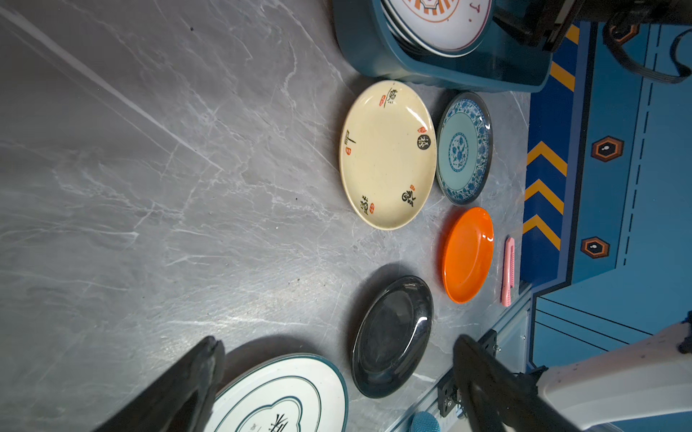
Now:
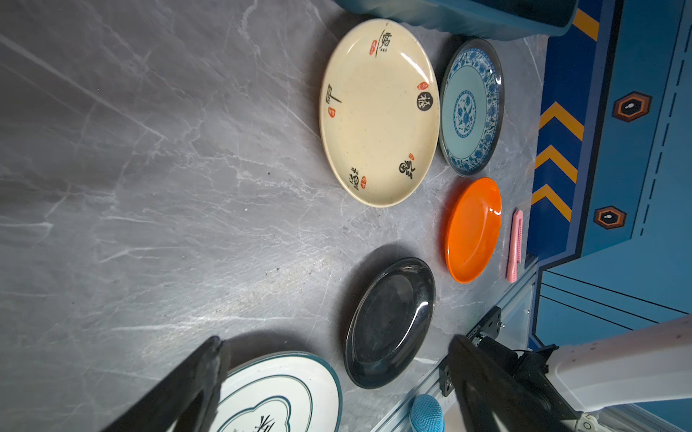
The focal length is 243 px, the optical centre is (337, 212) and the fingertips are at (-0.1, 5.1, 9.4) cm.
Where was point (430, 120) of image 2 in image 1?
[429, 157]
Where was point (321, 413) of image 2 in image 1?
[329, 417]
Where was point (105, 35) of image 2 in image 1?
[190, 96]
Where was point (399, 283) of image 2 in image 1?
[399, 304]
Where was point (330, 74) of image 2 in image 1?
[349, 121]
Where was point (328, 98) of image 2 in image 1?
[346, 140]
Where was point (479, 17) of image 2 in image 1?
[467, 83]
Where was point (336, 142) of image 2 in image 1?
[350, 174]
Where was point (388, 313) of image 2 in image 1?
[391, 327]
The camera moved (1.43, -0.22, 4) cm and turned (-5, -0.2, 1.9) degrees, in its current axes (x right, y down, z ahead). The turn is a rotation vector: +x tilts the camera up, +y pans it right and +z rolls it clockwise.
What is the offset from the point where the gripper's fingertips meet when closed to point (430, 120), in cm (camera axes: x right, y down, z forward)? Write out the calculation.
Match in image 1: (429, 157)
Lens distortion: small, but non-square pixels can throw off triangulation
Estimated depth: about 26.7 cm
Right of the camera: about 10.3 cm
Down from the camera: about -9.5 cm
From the fingertips = (right, down, depth) - fingertips = (10.3, -9.5, 26.7) - (-0.1, 5.1, 9.4) = (10.4, -14.6, 17.3) cm
If I closed now, would that point be between the fingertips? no
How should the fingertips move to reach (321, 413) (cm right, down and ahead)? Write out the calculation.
Match in image 1: (329, 417)
Lens distortion: small
With the camera's turn undone = (329, 417) rotated by (5, 0.2, -1.9) degrees = (336, 383)
Parallax in y = 383 - 413 = -30 px
Pixels from centre = 383 - 212 = 171 px
Depth = (focal length * move down - pixels from centre * move ahead) / parallax = (243 * (-0.22) - 171 * 4) / (-30) = (-53.46 - 684) / (-30) = -737.46 / (-30) = 24.6 cm
Right of the camera: about -1.6 cm
Down from the camera: about 19.2 cm
From the fingertips = (right, down, depth) - fingertips = (-1.6, 19.2, 24.6) - (-0.1, 5.1, 9.4) = (-1.5, 14.1, 15.2) cm
If I closed now, would that point be between the fingertips? no
